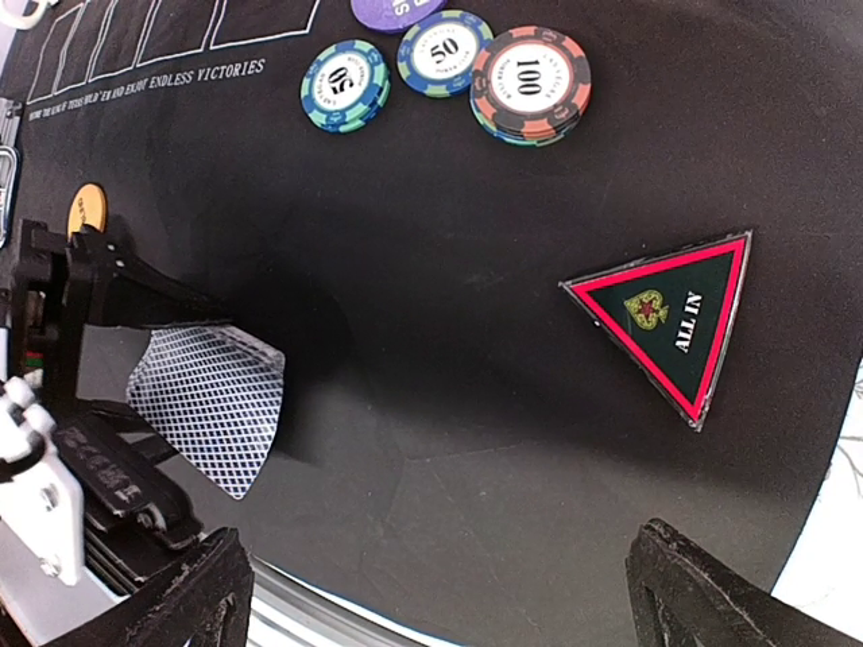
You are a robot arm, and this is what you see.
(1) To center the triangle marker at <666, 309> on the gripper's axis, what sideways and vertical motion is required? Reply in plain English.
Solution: Slide 7.2 cm right and 3.4 cm up.
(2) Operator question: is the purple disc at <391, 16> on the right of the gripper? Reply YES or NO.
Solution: NO
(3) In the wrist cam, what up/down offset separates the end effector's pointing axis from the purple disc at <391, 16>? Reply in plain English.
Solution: Around 13.3 cm up, I think.
